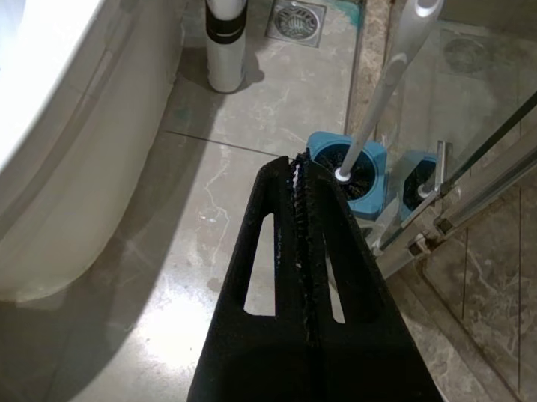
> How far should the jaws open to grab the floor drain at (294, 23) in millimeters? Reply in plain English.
roughly 96 millimetres
